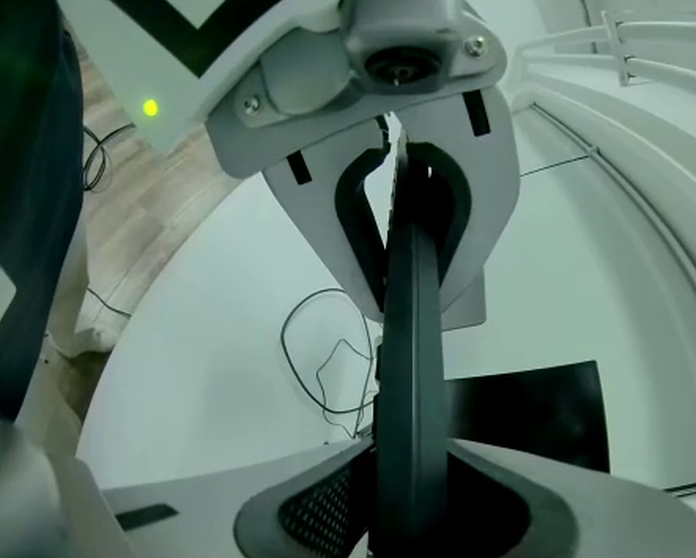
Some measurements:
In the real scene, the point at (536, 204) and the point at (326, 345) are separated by 48.9 in, point to point.
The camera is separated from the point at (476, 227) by 3.6 in.
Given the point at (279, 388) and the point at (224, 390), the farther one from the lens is the point at (279, 388).
